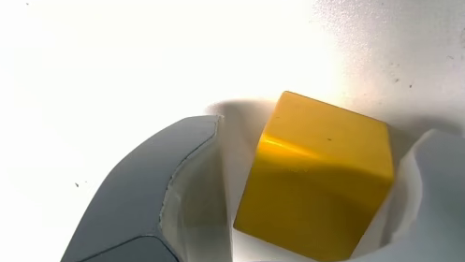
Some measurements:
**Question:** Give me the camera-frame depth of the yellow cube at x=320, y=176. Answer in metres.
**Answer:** 0.107 metres

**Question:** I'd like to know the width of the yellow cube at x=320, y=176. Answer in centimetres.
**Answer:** 3.9 centimetres

